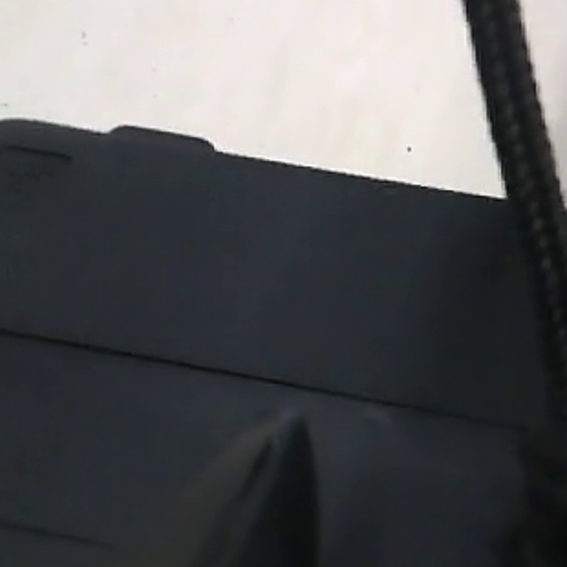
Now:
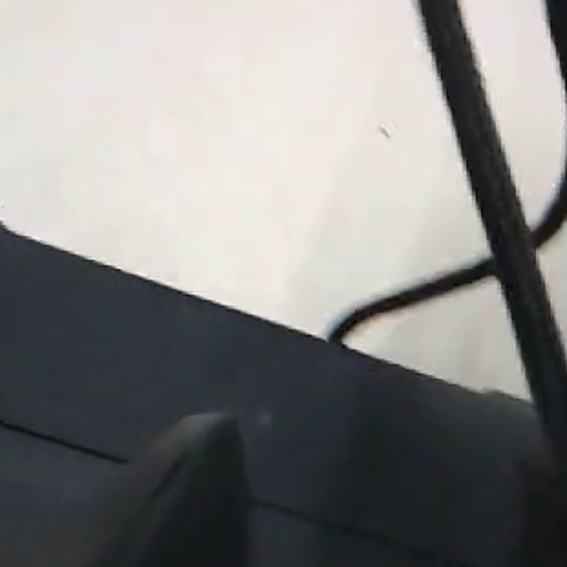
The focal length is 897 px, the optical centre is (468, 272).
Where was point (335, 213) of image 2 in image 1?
out of view
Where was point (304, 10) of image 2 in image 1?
out of view
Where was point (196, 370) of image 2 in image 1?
[426, 276]
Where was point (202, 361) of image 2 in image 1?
[431, 264]
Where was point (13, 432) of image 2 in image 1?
[241, 380]
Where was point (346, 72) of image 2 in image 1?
out of view
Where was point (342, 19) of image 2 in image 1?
out of view
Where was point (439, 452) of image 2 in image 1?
out of view
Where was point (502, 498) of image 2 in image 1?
out of view
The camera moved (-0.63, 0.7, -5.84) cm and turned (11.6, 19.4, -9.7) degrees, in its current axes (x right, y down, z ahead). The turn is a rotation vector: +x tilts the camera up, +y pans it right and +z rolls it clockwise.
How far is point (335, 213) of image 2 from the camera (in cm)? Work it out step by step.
In image 1: out of view, so can't triangulate
Depth by eye ≈ 39.9 cm
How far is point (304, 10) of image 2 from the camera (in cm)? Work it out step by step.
In image 1: out of view, so can't triangulate
Depth by eye ≈ 50.1 cm
